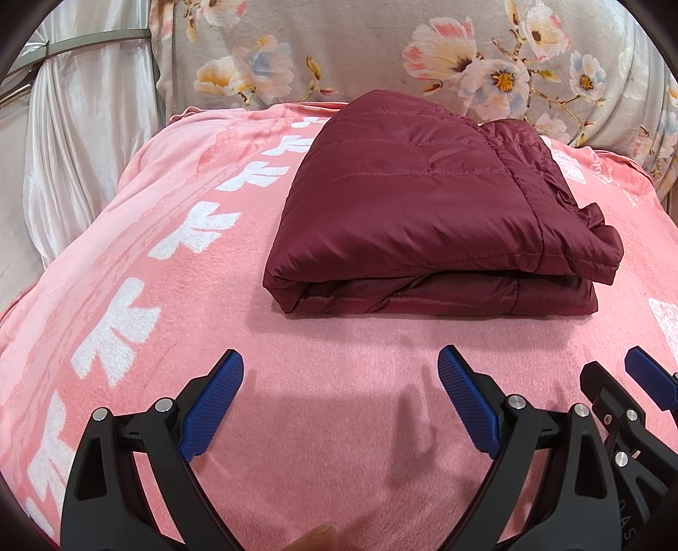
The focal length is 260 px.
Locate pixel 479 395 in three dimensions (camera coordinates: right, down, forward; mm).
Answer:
(48, 41, 73)

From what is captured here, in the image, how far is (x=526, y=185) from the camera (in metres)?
0.123

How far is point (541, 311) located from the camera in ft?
0.444

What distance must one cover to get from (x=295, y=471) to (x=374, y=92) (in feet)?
1.181

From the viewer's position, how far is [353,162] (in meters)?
0.153

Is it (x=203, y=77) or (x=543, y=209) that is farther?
(x=203, y=77)

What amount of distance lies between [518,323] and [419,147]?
140mm

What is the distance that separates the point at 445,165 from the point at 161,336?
0.746 ft

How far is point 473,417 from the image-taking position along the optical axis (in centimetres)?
7.2

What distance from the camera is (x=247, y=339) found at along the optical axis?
0.155 meters

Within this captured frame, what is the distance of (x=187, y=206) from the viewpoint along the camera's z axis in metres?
0.314

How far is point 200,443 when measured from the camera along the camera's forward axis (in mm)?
65

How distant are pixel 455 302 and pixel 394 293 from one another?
3.7 cm

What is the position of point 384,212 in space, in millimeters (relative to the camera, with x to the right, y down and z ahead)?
(22, -30, 121)

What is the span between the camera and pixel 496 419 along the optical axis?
0.061 metres

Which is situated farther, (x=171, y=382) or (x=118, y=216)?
(x=118, y=216)

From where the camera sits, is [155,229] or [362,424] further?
[155,229]
